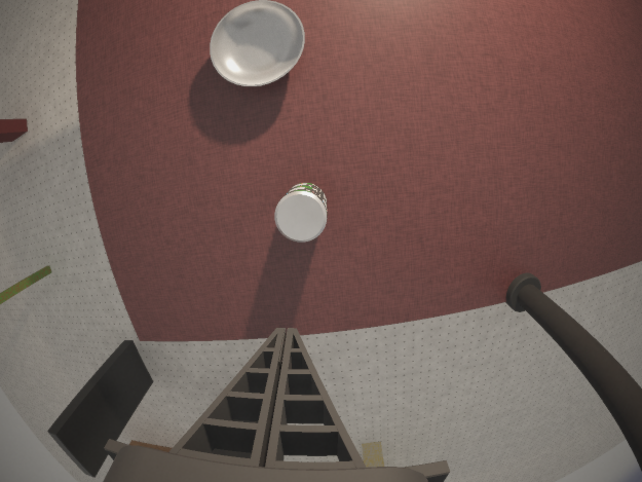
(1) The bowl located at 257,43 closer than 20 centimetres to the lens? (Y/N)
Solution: N
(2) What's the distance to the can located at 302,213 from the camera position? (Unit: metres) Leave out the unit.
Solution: 0.419
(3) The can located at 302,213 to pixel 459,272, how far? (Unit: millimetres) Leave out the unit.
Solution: 349
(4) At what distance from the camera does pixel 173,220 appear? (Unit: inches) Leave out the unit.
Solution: 21.2
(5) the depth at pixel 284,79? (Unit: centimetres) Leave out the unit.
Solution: 46.1
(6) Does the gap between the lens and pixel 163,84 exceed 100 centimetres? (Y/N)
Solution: N
